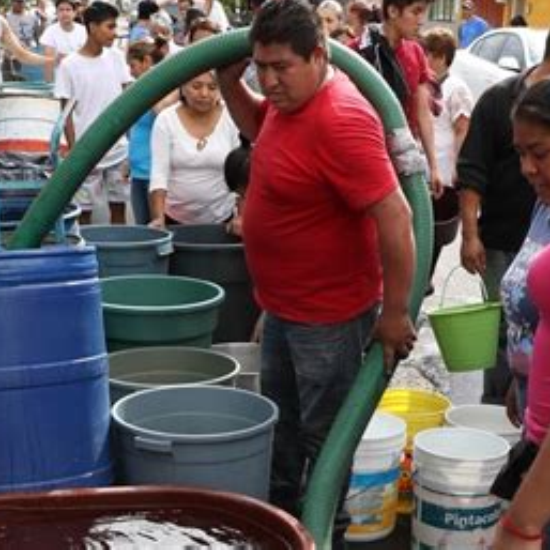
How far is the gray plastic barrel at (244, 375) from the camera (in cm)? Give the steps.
Opposite edges: (253, 341), (253, 391)
Physical size ≈ 20.3 cm
Apparent size = 391 - 341 = 50 px
Focal length ≈ 1030 px
Distance from the camera = focal length × physical size / apparent size = 1030 × 20.3 / 50 = 418.2 cm
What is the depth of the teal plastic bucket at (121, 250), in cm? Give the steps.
Opposite edges: (82, 238), (172, 235)
Physical size ≈ 37.4 cm
Apparent size = √((172 - 82)² + (238 - 235)²) = 90 px
Distance from the camera = focal length × physical size / apparent size = 1030 × 37.4 / 90 = 428.0 cm
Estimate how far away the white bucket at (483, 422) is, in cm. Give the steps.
Opposite edges: (445, 412), (520, 435)
Physical size ≈ 29.8 cm
Apparent size = √((520 - 445)² + (435 - 412)²) = 78 px
Distance from the camera = focal length × physical size / apparent size = 1030 × 29.8 / 78 = 393.5 cm
